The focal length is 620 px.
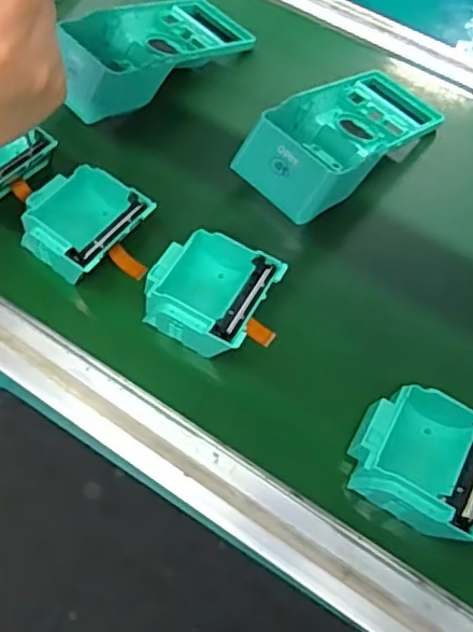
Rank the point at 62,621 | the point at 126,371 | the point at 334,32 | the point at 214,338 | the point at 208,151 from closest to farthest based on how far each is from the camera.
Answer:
1. the point at 62,621
2. the point at 214,338
3. the point at 126,371
4. the point at 208,151
5. the point at 334,32

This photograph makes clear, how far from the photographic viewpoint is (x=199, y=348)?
16.34 inches

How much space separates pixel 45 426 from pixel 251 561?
0.476 feet

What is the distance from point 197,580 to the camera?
0.35 meters

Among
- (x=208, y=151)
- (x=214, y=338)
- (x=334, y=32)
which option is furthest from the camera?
(x=334, y=32)

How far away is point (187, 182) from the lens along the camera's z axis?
520 millimetres

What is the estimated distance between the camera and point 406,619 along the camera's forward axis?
357mm

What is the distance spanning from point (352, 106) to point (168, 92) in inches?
6.37

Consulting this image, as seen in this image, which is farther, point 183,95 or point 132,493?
point 183,95

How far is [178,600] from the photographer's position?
344 millimetres

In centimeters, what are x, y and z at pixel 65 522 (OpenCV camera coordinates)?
(-9.9, 11.8, 35.6)

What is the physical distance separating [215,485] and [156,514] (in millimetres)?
40

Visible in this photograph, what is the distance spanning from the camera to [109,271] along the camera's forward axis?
44.8 cm

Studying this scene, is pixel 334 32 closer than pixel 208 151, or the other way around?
pixel 208 151

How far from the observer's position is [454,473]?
379 millimetres

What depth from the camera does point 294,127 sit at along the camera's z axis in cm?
50.2

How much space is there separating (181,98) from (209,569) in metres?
0.39

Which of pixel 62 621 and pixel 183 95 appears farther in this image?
pixel 183 95

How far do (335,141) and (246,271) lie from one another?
0.497 feet

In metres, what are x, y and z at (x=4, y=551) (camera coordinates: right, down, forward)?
(-0.130, 0.132, 0.347)

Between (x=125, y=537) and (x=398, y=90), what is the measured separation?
42.3 cm

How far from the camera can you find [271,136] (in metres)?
0.45

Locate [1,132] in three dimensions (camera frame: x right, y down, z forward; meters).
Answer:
(-0.137, -0.106, 0.351)
